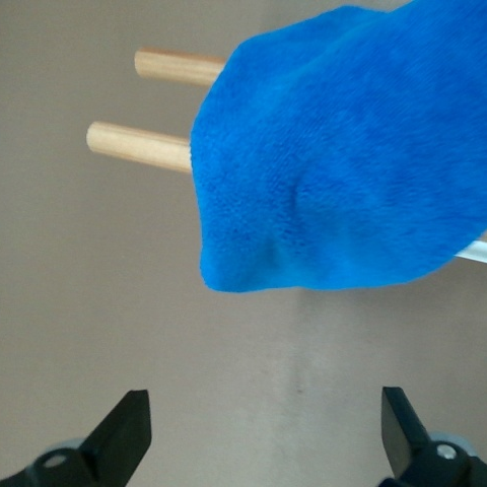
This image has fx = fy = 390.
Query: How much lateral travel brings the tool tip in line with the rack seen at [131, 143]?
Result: left 61 millimeters
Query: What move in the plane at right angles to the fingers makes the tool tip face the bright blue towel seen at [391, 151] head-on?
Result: right 45 millimeters, up 98 millimeters
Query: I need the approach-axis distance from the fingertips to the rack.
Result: approximately 18 millimeters
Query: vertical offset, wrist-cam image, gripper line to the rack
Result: up 107 millimeters
